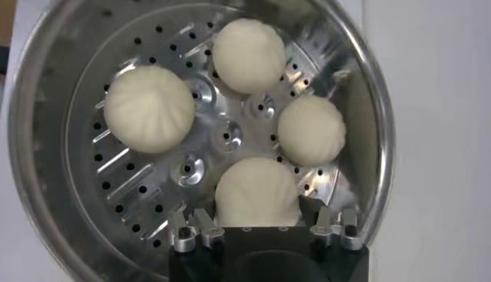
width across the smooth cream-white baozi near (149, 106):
7.0cm
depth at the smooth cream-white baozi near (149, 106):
19.4cm
